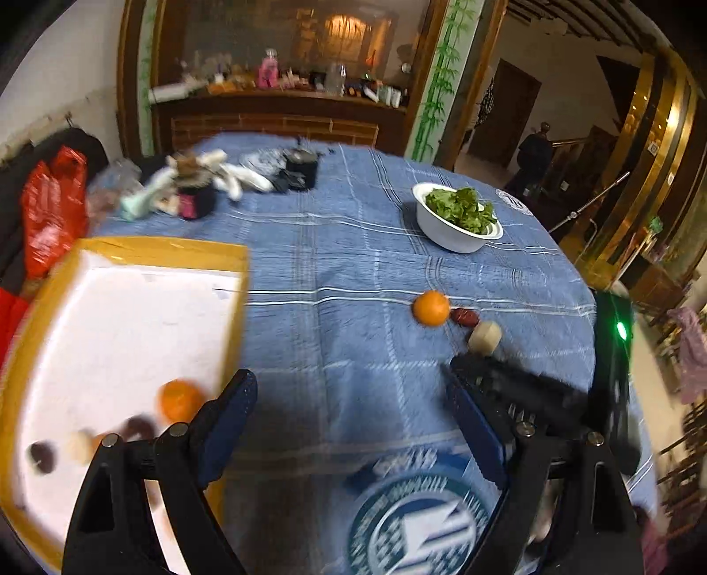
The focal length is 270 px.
The orange at (x=431, y=308) is approximately 3.8 centimeters in width.
The picture puts the orange at (x=431, y=308) at a depth of 25.5 centimeters.
The small bottle at (x=268, y=80) lies at roughly 83.0 centimeters from the camera.
